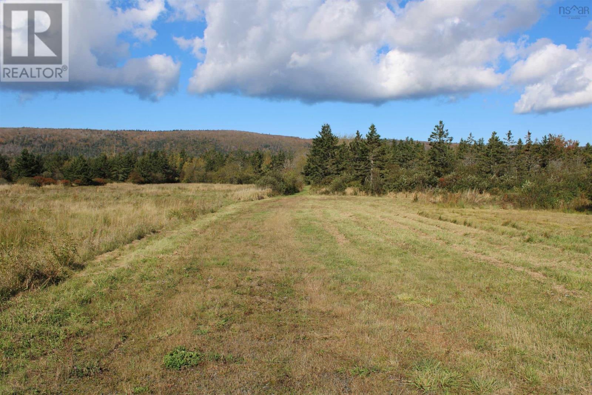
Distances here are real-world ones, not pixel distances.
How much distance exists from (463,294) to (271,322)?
3284 millimetres

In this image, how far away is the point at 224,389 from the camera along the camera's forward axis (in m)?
2.96

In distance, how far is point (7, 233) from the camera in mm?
8680

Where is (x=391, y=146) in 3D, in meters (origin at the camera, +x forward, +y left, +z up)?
(76.12, -23.02, 12.43)

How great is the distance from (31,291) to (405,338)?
5.93 metres

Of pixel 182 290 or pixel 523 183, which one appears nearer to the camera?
pixel 182 290

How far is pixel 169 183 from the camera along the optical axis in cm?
7275

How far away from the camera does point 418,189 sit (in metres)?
29.0

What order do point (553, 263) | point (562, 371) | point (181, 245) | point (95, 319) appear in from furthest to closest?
1. point (181, 245)
2. point (553, 263)
3. point (95, 319)
4. point (562, 371)

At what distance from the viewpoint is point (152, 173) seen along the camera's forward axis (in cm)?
7475

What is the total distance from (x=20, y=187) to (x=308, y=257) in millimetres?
42796

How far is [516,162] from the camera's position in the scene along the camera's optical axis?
45469mm

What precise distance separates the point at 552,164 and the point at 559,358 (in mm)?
28418

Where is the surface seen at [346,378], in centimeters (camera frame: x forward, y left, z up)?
(313, -51, -180)

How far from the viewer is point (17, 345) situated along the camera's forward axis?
3695mm

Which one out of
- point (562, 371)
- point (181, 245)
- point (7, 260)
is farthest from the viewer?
point (181, 245)

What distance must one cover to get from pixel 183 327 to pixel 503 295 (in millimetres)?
5057

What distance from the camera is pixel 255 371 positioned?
324 cm

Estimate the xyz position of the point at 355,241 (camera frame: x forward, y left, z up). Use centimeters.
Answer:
(981, -185, -136)

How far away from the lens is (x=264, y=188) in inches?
1281

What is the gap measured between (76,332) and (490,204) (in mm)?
23204

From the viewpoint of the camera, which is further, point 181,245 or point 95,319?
point 181,245

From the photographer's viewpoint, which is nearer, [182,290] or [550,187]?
[182,290]
